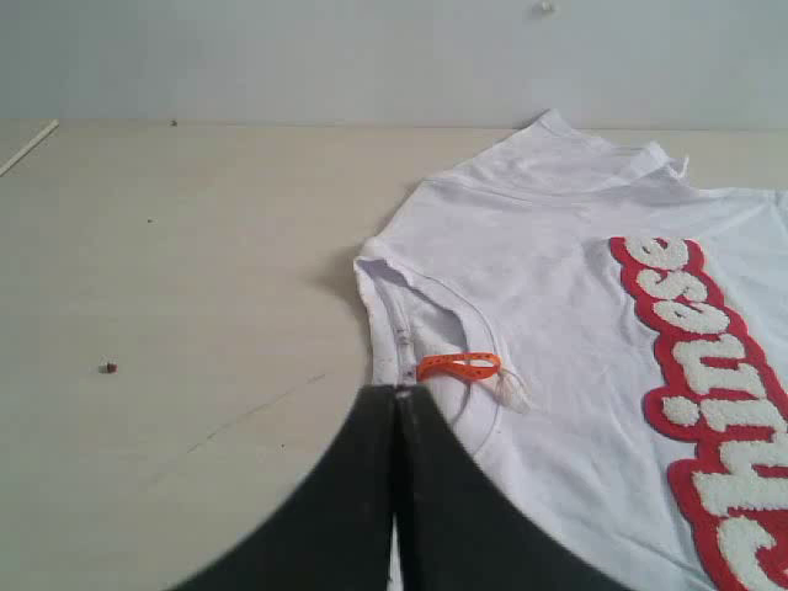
how far left or right do the fingers have to go to be in line with the orange tag seen at x=458, y=367 Right: 1.5 inches
How much further along its pointing direction must the tool tip go to reach the level of the orange tag seen at x=458, y=367? 8.4 inches
